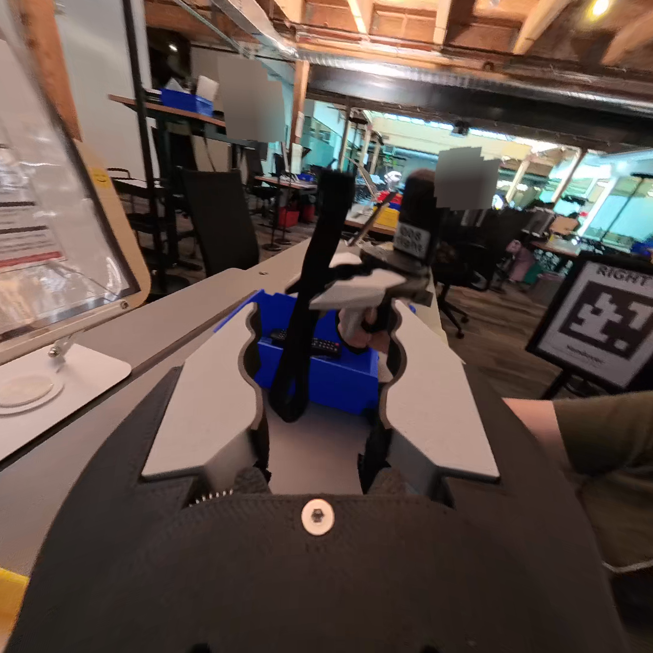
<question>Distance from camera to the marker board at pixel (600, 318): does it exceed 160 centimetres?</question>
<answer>No.</answer>
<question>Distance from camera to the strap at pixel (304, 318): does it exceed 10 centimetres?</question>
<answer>Yes.</answer>
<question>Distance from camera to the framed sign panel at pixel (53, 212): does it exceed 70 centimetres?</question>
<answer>No.</answer>
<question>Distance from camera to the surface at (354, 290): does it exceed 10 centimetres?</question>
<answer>Yes.</answer>
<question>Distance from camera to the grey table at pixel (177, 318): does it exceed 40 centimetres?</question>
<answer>Yes.</answer>
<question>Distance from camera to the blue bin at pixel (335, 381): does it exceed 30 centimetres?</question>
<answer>Yes.</answer>
